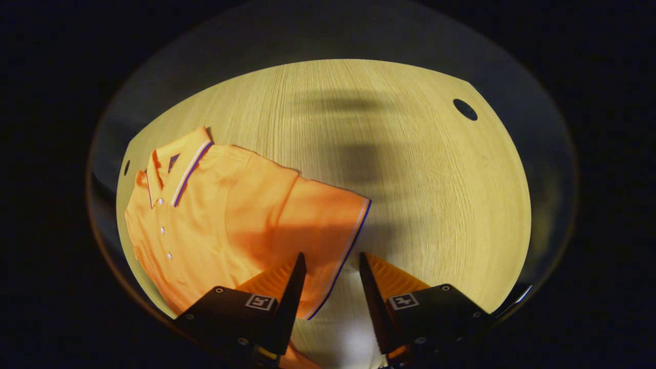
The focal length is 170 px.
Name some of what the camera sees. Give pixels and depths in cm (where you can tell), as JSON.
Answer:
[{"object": "shirt", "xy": [215, 220], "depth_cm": 14.4}, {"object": "collar", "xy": [184, 159]}, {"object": "table", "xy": [435, 179], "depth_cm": 14.7}]

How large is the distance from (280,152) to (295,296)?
0.492ft

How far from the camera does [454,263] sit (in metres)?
0.125

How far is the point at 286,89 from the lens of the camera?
0.185m

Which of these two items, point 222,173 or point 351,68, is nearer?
point 222,173

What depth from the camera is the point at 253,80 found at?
19.7 centimetres

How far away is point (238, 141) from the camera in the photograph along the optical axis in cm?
16.8

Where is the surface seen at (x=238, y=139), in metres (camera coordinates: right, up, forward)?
(-0.110, 0.068, 0.168)

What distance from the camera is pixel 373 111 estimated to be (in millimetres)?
169

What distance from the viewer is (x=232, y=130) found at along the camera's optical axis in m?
0.172

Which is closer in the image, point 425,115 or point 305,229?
point 305,229

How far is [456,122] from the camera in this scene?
16.1 cm

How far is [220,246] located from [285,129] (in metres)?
0.162

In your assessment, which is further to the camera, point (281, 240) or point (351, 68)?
point (351, 68)

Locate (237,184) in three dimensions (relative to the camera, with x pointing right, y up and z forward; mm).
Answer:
(-97, 5, 154)

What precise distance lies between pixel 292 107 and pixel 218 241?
0.638 feet

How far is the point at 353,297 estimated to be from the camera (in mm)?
126

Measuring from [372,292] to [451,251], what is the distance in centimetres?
11.4
